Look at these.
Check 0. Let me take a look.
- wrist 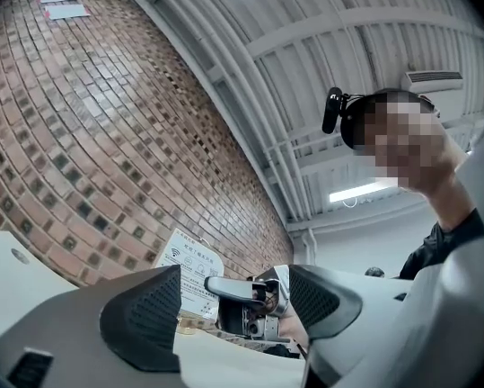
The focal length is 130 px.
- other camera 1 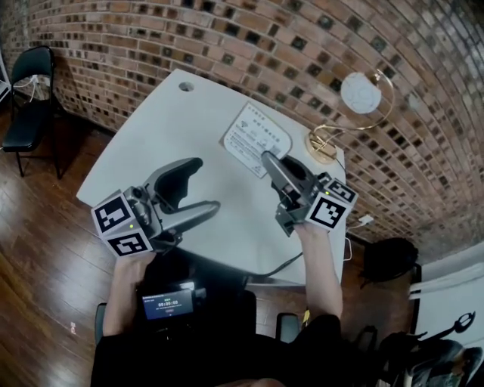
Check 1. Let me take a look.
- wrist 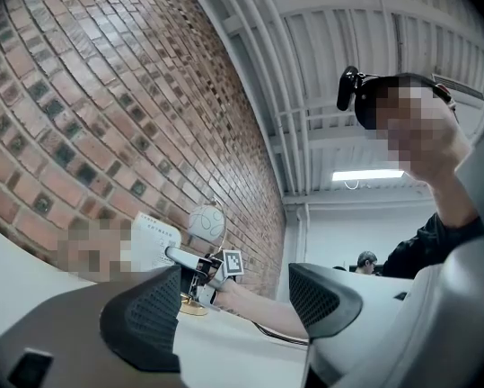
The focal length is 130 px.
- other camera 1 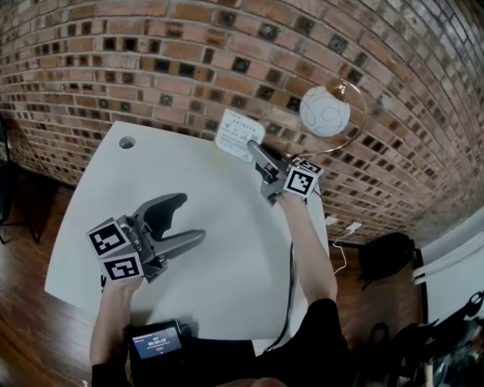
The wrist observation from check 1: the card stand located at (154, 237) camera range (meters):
0.254
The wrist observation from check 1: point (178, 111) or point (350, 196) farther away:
point (350, 196)
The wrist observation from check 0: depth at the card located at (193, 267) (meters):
0.187
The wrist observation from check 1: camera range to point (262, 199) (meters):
1.476
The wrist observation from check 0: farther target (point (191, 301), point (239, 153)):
point (239, 153)
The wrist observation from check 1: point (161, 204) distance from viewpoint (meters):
0.421
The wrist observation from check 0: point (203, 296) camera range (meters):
0.172
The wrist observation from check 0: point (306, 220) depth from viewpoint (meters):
2.609
